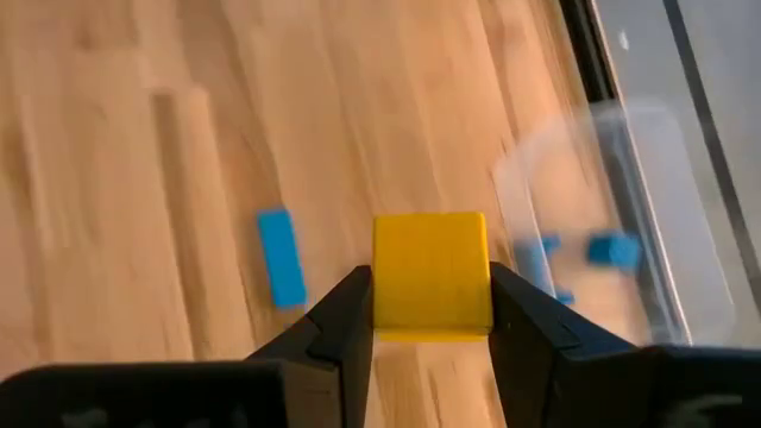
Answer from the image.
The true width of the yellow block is 1.1 in.
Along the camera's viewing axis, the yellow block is 3.7 in out.
